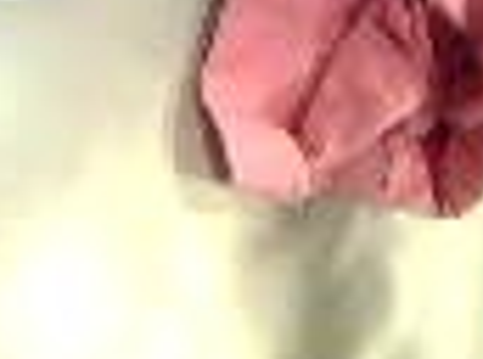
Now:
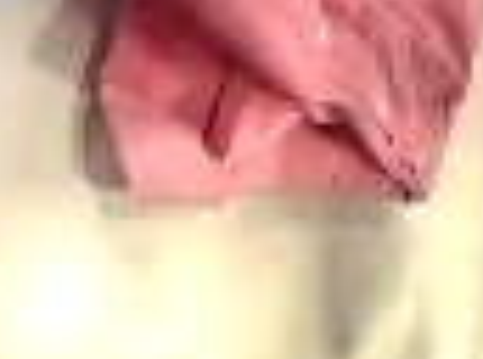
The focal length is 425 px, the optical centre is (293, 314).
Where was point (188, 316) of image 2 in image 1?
[234, 319]
